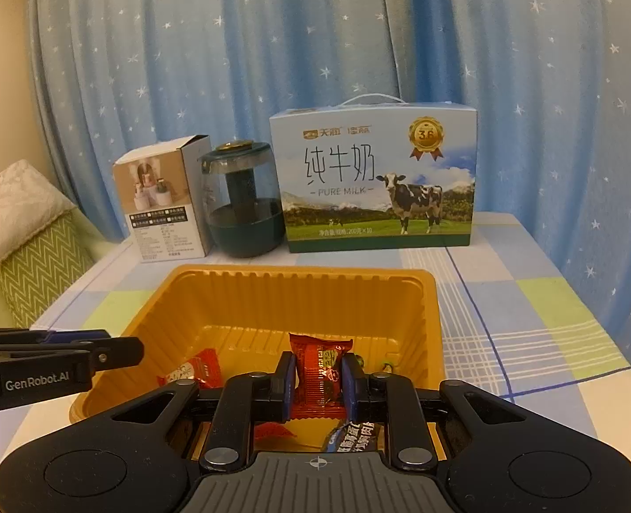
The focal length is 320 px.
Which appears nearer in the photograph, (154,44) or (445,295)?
(445,295)

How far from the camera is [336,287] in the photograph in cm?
30.5

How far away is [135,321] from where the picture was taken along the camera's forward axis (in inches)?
10.90

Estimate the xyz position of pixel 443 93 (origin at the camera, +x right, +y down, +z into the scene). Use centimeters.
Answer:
(25.3, -33.0, 56.9)

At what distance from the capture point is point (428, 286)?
27.1cm

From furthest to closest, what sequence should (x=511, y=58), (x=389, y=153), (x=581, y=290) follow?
(x=581, y=290)
(x=511, y=58)
(x=389, y=153)

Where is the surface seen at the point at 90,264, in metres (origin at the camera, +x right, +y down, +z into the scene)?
(-0.849, 0.013, 1.043)

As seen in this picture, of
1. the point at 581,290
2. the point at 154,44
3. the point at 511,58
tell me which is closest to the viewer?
the point at 511,58

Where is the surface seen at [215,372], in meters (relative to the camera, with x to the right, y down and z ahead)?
(-0.087, 0.099, 0.264)

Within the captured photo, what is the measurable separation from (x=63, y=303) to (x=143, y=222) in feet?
0.665

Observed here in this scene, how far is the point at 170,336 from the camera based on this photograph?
0.308 metres

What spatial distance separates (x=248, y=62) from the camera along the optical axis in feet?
2.131

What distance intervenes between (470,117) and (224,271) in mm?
359

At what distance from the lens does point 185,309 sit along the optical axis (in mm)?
337

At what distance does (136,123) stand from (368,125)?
796 mm

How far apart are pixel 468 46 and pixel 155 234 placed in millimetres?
620

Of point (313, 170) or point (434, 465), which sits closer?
point (434, 465)

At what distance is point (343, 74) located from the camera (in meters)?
0.531

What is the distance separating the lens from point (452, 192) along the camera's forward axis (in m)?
0.424

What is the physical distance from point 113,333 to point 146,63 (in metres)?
0.789

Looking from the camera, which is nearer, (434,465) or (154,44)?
(434,465)

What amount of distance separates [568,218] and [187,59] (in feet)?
3.145

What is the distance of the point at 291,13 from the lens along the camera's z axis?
1.911 feet
